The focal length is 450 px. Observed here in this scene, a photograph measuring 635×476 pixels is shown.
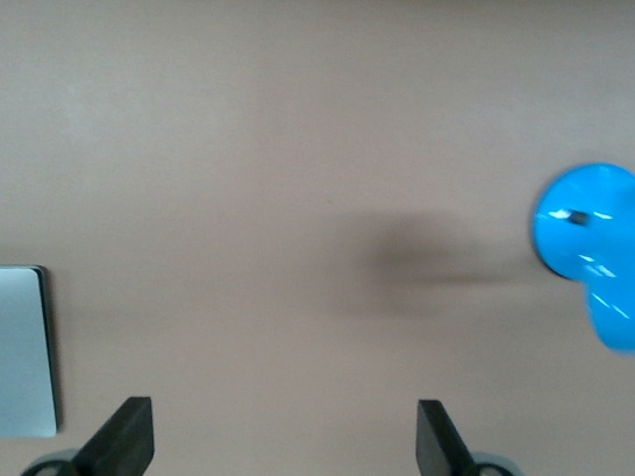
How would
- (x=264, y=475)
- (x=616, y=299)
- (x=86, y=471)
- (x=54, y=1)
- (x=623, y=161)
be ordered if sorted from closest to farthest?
(x=86, y=471)
(x=616, y=299)
(x=54, y=1)
(x=623, y=161)
(x=264, y=475)

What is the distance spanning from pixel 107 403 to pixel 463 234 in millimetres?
478

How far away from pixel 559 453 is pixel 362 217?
411 millimetres

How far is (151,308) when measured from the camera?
53.1cm

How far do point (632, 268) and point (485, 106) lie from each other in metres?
0.275

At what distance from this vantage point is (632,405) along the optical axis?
0.573 meters

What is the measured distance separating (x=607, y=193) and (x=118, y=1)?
1.887 feet

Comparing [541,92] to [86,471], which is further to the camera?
[541,92]

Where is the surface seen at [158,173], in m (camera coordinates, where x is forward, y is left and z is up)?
(0.507, 0.178, 0.072)

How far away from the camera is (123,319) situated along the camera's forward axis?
1.743 ft

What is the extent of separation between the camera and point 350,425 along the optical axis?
56.3cm

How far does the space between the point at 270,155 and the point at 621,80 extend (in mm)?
408

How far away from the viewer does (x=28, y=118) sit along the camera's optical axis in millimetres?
493

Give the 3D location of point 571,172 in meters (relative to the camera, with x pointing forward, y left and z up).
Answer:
(0.513, -0.292, 0.075)

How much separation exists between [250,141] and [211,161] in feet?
0.163

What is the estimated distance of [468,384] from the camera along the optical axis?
1.838ft

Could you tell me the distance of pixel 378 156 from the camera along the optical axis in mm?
513

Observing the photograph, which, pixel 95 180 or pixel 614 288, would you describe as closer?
pixel 614 288

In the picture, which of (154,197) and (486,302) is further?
(486,302)

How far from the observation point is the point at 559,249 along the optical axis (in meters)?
0.515

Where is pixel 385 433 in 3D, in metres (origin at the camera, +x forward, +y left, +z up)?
(0.567, -0.087, -0.249)

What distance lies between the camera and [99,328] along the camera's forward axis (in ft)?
1.745

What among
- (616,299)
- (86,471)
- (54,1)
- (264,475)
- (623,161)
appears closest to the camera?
(86,471)
